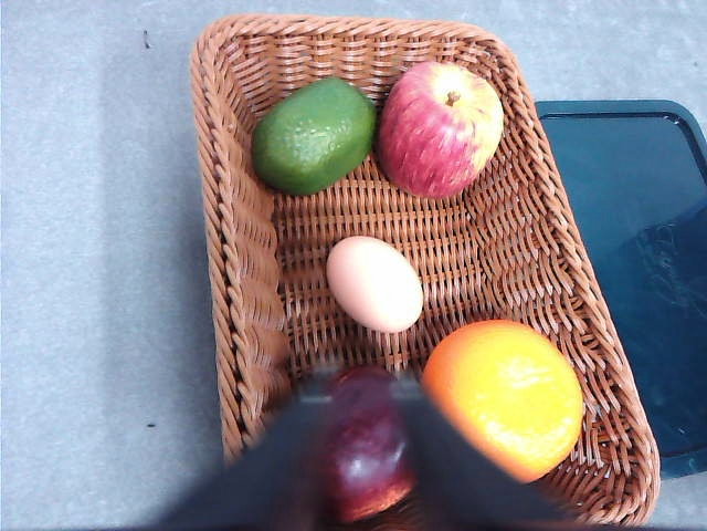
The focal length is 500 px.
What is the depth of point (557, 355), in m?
0.245
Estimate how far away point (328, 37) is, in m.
0.300
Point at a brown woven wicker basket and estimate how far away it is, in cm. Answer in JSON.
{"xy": [494, 249], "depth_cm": 31.5}
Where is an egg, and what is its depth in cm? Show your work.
Position in the image: (373, 282)
Opposite edges: (336, 245), (413, 322)
Size in the image = √((413 - 336)² + (322 - 245)²) = 109 px
True size ≈ 5.9 cm
Distance = focal length × true size / size in the image = 500 × 5.9 / 109 = 27.1 cm
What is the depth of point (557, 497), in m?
0.255
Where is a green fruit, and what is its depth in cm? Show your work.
Position in the image: (315, 135)
Opposite edges: (259, 175), (368, 100)
Size in the image = √((368 - 259)² + (175 - 100)²) = 132 px
True size ≈ 7.6 cm
Distance = focal length × true size / size in the image = 500 × 7.6 / 132 = 28.8 cm
